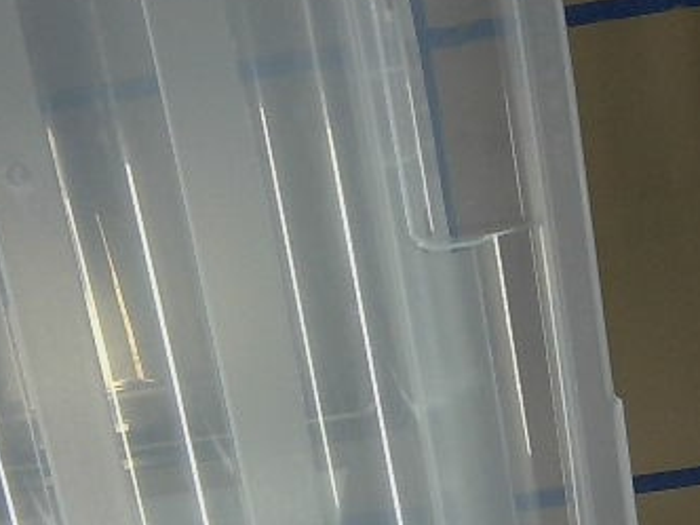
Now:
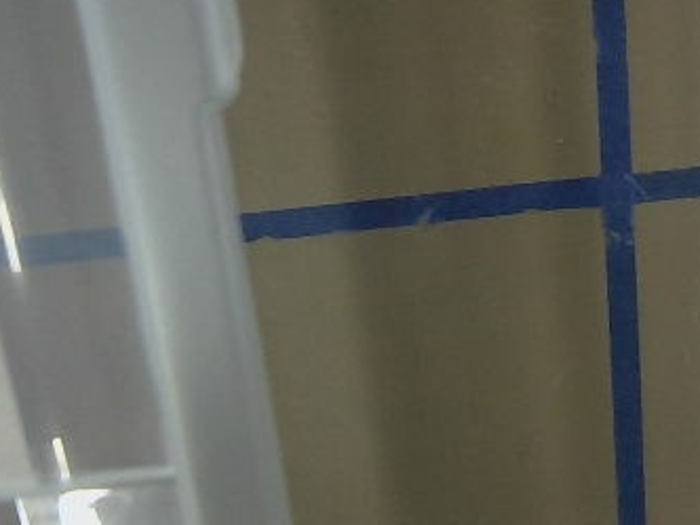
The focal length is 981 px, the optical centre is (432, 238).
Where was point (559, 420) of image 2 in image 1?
out of view
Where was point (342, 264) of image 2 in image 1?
out of view
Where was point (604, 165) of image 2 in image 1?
out of view
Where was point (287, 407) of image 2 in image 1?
[688, 136]
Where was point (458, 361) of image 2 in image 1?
out of view
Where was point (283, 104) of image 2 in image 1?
out of view
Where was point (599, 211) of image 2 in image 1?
out of view
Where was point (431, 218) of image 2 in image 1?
out of view
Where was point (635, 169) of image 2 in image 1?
out of view
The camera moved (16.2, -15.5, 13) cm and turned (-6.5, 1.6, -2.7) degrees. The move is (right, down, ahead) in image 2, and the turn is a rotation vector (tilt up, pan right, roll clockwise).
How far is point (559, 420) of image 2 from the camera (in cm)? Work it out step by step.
Match in image 1: out of view, so can't triangulate
Estimated depth ≈ 33.9 cm
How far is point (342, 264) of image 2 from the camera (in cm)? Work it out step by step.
Match in image 1: out of view, so can't triangulate
Estimated depth ≈ 32.1 cm
